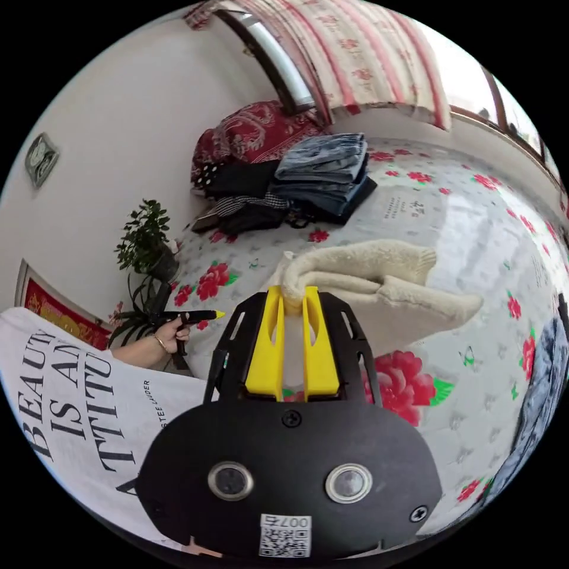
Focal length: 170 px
> Tell me which of the point at (387, 389) and the point at (361, 210) is more distant from the lens.
A: the point at (387, 389)
B: the point at (361, 210)
B: the point at (361, 210)
> Between the point at (162, 204) and the point at (152, 256), which is further from where the shot was taken?
A: the point at (162, 204)
B: the point at (152, 256)
A: the point at (162, 204)
> Between the point at (207, 250) and the point at (245, 205), what's closest to the camera?
A: the point at (207, 250)
B: the point at (245, 205)
B: the point at (245, 205)
> From where this photo was taken, how far away is the point at (258, 186)?
A: 32.5 cm
B: 180.8 cm
C: 57.5 cm
D: 102.0 cm
C: 57.5 cm
> distance the point at (162, 204) and the point at (258, 186)
A: 43.0 cm
B: 88.0 cm
B: 88.0 cm
